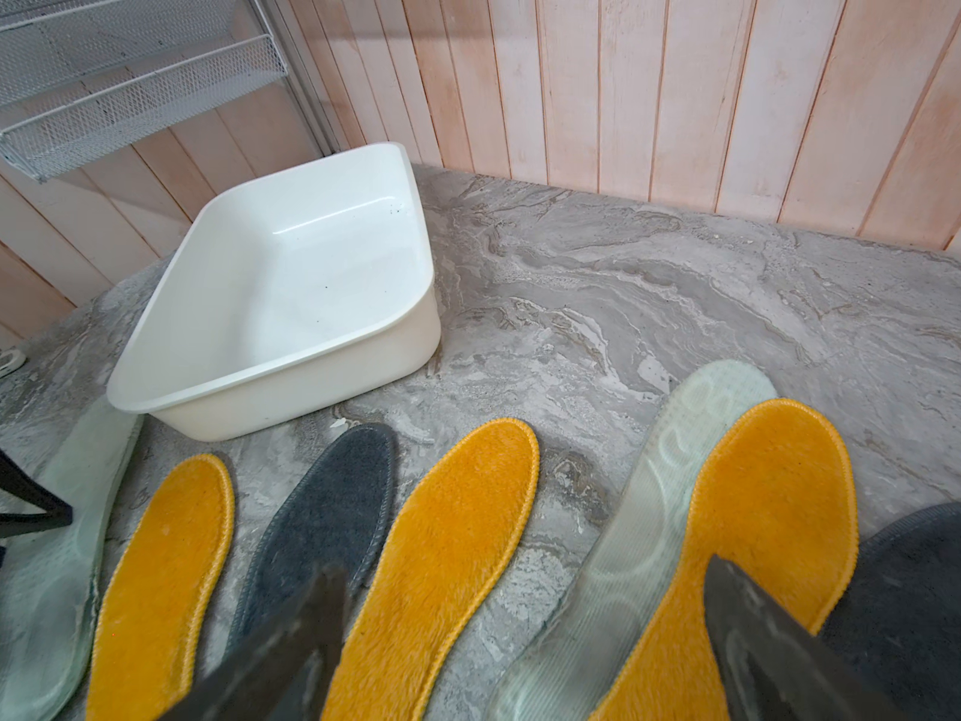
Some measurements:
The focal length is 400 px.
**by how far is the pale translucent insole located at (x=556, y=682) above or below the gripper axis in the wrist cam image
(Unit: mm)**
137 down

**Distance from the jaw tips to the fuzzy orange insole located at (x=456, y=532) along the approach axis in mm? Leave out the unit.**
114

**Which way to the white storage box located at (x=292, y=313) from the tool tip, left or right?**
left

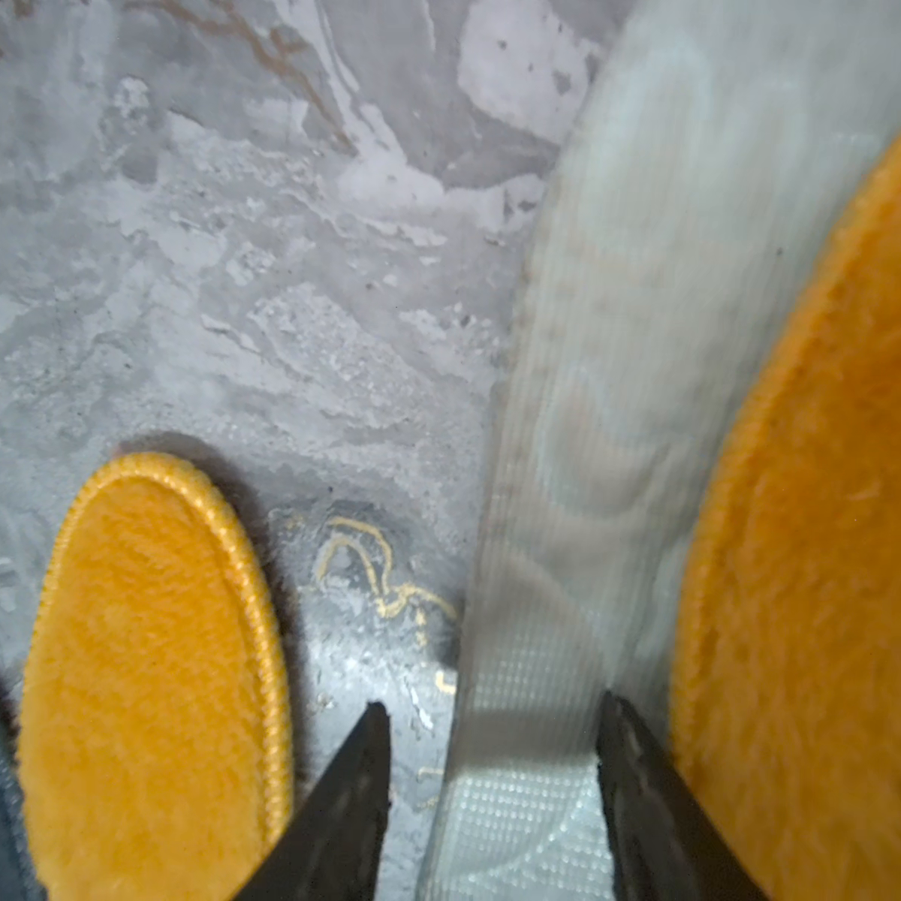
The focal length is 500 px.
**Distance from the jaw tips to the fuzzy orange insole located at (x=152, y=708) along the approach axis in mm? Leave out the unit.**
19

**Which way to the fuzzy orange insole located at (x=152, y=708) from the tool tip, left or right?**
left

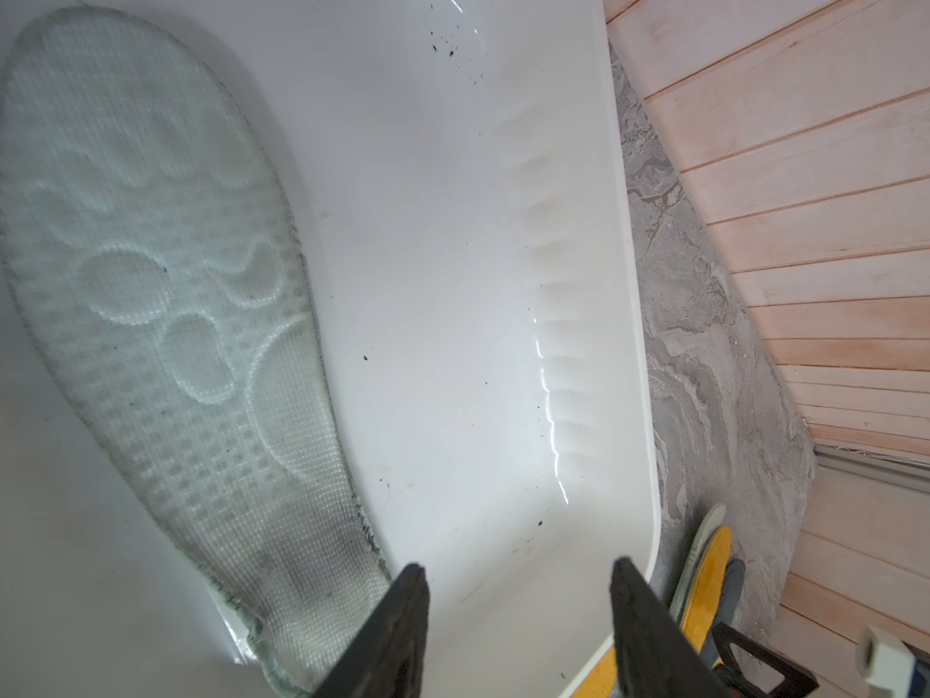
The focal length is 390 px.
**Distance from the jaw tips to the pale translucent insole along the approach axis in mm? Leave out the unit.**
77

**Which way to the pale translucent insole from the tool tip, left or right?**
left

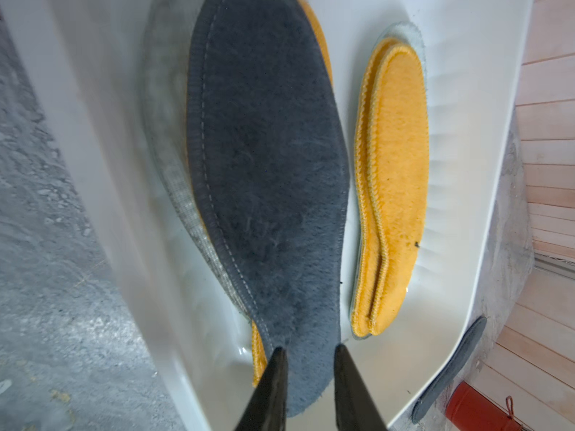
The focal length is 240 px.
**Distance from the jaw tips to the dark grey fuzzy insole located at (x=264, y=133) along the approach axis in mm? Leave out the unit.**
49

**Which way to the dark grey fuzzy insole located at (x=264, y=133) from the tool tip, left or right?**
left

